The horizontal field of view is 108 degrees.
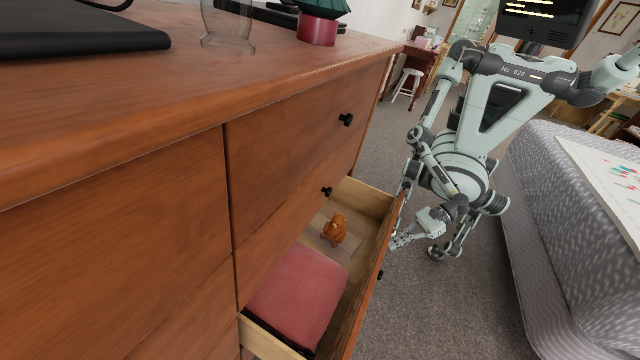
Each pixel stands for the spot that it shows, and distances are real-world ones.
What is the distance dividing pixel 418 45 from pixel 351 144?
288.8cm

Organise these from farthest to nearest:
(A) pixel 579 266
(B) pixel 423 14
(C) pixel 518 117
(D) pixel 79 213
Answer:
(B) pixel 423 14 → (C) pixel 518 117 → (A) pixel 579 266 → (D) pixel 79 213

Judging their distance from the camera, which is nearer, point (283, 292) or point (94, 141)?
point (94, 141)

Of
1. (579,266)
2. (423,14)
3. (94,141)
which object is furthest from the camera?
(423,14)

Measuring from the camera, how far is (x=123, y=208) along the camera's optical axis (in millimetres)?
161

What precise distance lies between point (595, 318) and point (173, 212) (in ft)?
3.601

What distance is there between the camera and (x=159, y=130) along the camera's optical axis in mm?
137

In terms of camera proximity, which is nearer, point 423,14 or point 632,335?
point 632,335

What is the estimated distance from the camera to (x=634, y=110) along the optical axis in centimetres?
354.2

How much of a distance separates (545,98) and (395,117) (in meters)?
2.218

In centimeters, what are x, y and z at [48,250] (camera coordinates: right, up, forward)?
(-15.3, -4.0, 13.2)

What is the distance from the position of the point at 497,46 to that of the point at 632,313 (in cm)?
87.1

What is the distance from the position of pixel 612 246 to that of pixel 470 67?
0.732 m

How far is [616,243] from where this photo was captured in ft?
2.300

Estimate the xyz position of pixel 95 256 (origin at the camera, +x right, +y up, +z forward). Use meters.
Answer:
(-0.151, -0.051, 0.158)

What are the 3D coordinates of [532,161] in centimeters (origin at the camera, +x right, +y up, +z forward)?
(119.8, 10.4, 132.6)

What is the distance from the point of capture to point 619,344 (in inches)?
25.16

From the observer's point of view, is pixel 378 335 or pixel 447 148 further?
pixel 447 148

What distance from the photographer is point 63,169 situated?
0.343ft

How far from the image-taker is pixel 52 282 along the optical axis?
14.1cm

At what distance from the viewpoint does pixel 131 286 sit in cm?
19.6

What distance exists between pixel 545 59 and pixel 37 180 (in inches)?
49.56

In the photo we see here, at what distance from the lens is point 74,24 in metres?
0.183
